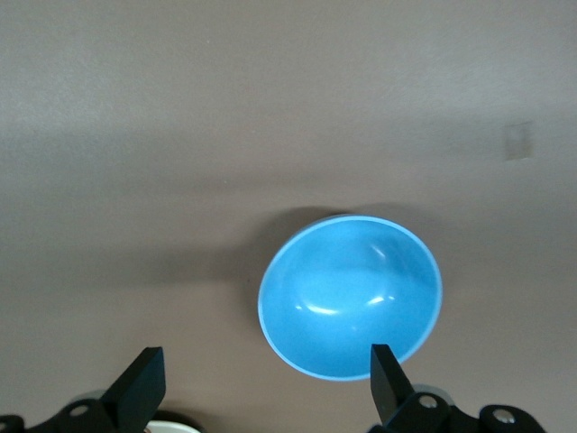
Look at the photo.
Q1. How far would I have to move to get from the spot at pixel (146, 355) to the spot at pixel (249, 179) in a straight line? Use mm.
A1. 167 millimeters

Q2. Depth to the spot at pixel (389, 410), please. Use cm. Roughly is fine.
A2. 12 centimeters

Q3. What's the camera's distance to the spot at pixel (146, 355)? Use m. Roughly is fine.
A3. 0.14 meters

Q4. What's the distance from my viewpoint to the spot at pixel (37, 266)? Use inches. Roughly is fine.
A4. 11 inches

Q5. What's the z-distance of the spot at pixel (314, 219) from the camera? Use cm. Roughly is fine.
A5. 29 centimeters

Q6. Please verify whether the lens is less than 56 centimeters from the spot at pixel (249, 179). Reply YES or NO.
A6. YES

